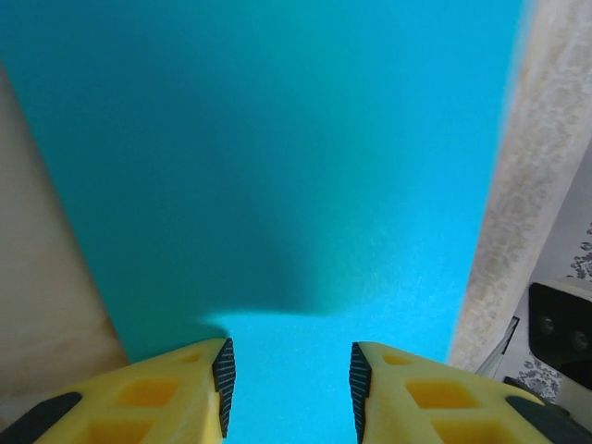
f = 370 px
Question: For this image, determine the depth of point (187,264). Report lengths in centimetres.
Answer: 8.6 centimetres

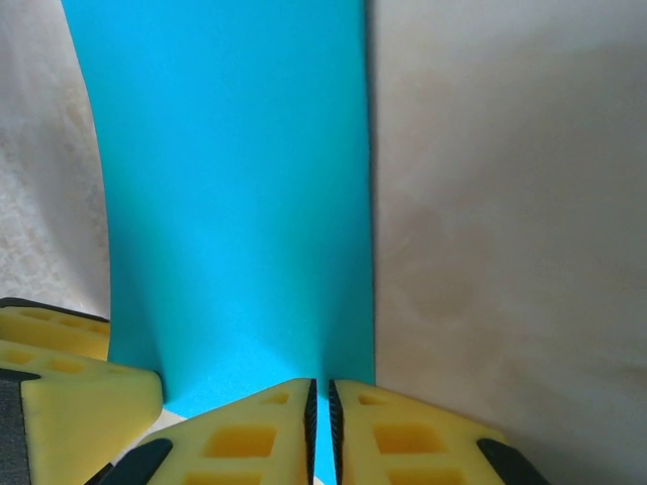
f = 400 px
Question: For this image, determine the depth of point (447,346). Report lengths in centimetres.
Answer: 6.8 centimetres

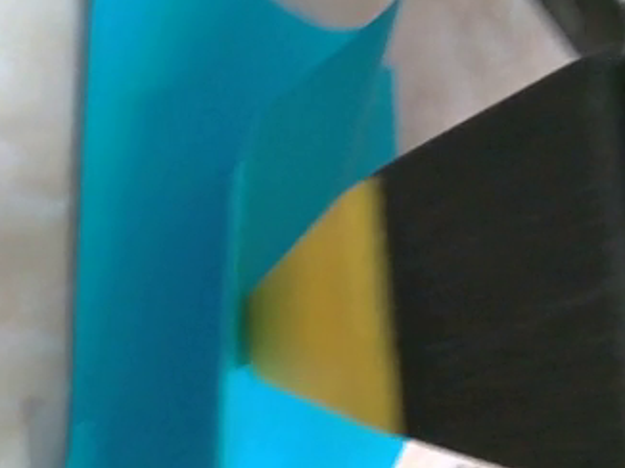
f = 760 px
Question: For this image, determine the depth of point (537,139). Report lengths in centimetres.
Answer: 9.7 centimetres

